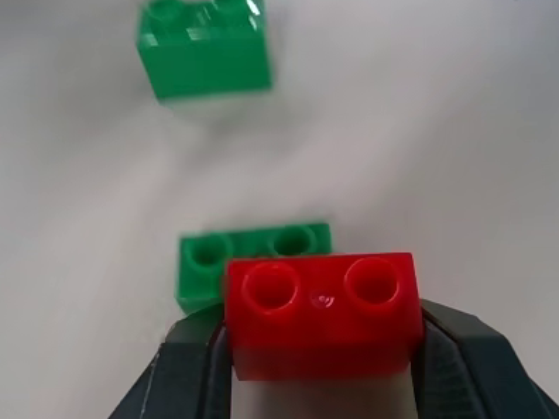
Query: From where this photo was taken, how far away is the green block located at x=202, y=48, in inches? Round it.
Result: approximately 5 inches
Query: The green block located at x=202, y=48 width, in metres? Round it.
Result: approximately 0.03 metres
